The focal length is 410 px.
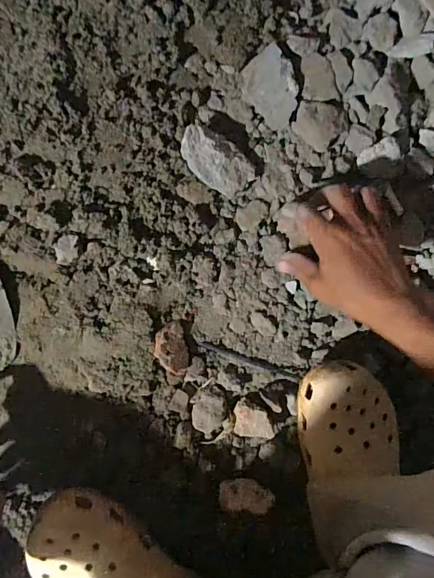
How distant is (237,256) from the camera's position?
45.7cm

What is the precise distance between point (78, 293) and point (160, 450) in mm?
191

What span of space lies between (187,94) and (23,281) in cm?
26.2

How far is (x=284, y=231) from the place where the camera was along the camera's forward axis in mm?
464

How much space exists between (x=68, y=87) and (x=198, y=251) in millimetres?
208

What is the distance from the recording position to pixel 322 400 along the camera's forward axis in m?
0.42

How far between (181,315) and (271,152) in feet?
0.68

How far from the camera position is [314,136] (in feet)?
1.49

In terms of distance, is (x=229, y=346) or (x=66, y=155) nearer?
(x=66, y=155)

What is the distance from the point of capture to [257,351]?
1.519 ft

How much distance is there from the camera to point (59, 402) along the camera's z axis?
434 millimetres

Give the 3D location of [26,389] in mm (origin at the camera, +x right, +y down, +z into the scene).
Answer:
(-202, 106, 431)

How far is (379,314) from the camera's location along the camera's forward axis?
340 mm

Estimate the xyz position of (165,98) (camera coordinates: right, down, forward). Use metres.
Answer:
(-0.054, -0.199, 0.427)

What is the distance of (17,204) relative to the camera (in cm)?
41.8

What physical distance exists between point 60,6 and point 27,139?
0.13 metres

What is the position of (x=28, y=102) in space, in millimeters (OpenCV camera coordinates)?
(-186, -185, 403)

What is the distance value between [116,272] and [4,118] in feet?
0.61

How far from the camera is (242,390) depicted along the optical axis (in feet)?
1.51

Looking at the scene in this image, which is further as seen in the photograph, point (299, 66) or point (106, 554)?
point (299, 66)
